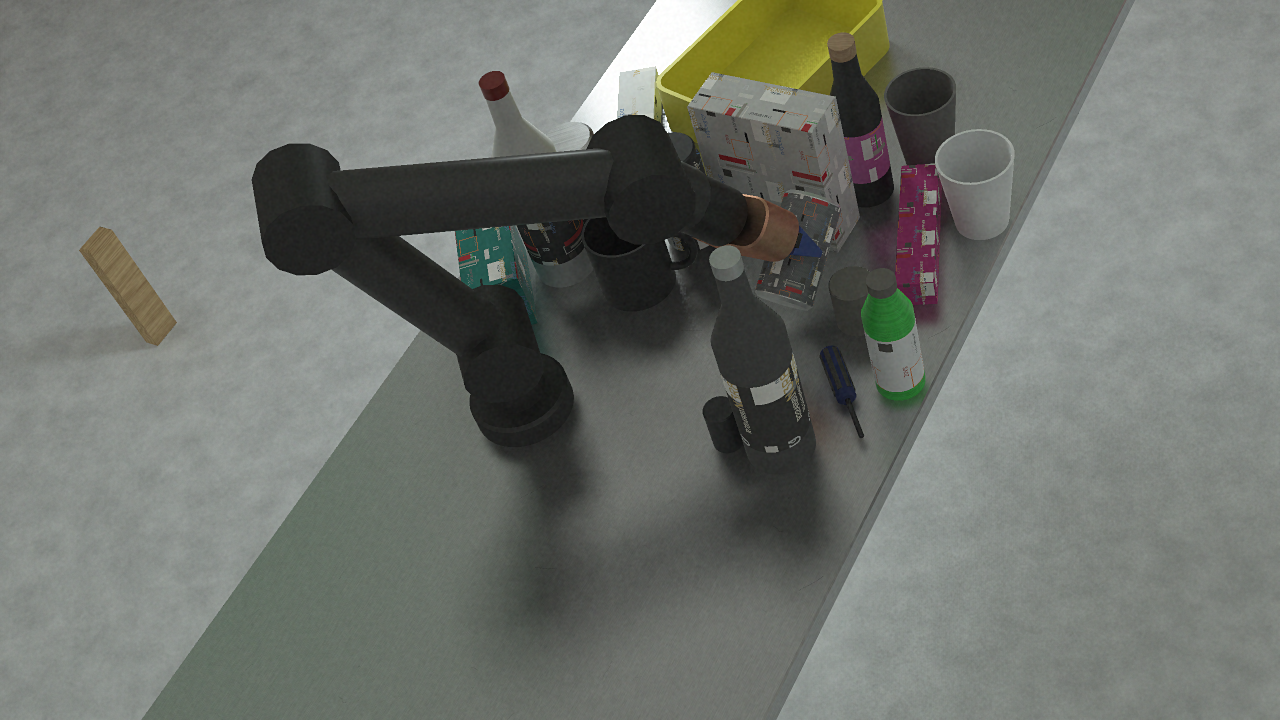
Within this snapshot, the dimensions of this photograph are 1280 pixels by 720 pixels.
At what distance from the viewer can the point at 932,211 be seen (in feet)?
6.124

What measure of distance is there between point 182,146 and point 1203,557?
2469mm

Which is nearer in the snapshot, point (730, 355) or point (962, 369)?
point (730, 355)

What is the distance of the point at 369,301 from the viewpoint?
3.336 meters

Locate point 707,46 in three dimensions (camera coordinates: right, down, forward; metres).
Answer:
(0.087, -0.406, 2.119)

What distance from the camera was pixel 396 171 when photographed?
5.176 ft

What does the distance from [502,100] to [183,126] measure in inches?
90.30

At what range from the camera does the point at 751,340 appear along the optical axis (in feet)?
5.189

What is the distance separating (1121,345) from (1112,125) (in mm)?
547

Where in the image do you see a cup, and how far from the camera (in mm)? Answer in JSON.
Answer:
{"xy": [919, 101], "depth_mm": 1949}

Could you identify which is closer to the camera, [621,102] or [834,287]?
[834,287]

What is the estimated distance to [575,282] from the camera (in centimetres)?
198.2

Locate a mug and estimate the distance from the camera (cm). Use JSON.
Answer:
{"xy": [632, 270], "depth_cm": 187.9}

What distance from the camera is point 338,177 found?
61.86 inches

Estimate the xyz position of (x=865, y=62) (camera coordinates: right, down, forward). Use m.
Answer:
(0.288, -0.379, 2.085)

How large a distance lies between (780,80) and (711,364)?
0.469 metres

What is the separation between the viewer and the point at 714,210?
1.659 metres

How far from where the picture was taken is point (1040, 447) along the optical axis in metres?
2.722

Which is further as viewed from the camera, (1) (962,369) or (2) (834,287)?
(1) (962,369)
